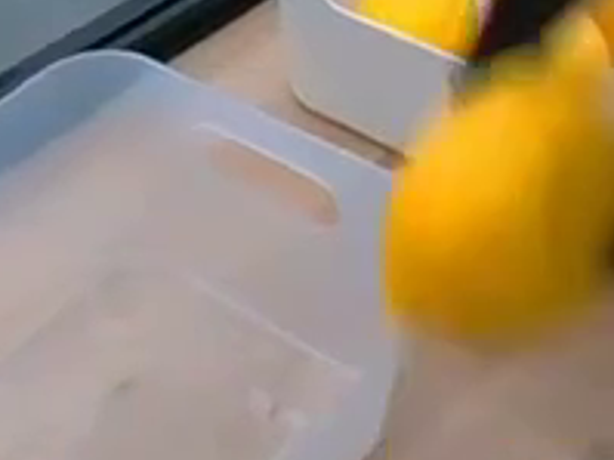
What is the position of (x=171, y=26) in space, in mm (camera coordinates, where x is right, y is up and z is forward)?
(-60, 88, 447)

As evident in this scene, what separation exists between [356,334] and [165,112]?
97 mm

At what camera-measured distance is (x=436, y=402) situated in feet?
1.046

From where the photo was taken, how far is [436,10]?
384mm

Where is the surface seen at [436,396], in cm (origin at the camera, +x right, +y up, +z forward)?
(4.1, -5.3, 32.1)

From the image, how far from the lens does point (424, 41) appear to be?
383 mm

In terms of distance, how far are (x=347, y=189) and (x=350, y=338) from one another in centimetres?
7.2

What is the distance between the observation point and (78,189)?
394mm

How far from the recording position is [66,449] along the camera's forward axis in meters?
0.307

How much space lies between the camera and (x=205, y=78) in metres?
0.445

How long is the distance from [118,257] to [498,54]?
0.196 meters

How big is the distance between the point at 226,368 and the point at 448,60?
12.8cm

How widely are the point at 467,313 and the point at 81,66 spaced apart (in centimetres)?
16.4

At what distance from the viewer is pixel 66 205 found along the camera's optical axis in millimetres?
389

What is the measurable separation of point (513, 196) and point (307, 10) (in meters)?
0.214

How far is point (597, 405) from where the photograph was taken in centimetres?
31.7

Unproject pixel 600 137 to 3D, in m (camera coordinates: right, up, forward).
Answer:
(0.054, 0.016, 0.196)

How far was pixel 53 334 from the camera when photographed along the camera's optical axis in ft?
1.122
